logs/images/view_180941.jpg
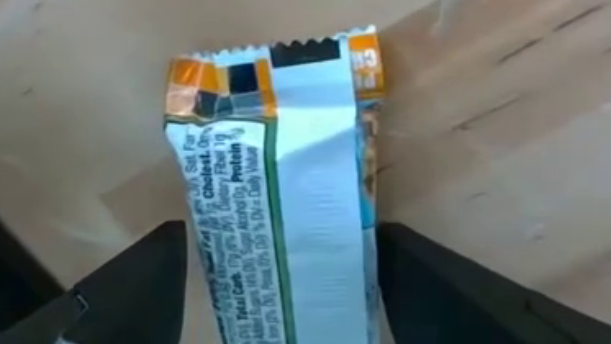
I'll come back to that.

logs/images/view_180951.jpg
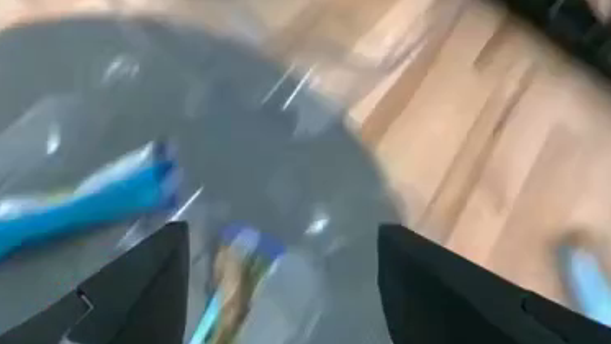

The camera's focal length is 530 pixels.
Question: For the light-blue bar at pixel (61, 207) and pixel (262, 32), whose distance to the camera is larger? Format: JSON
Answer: {"answer": "pixel (262, 32)"}

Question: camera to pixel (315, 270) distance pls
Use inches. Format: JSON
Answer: {"answer_in": 13.7}

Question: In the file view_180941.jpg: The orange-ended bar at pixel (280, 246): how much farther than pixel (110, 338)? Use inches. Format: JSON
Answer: {"answer_in": 1.4}

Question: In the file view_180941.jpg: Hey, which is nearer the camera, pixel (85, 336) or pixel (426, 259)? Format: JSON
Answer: {"answer": "pixel (85, 336)"}

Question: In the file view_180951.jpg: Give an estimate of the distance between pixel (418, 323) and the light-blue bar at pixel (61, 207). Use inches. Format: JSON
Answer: {"answer_in": 9.4}

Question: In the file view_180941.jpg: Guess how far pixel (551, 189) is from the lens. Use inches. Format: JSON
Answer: {"answer_in": 3.9}

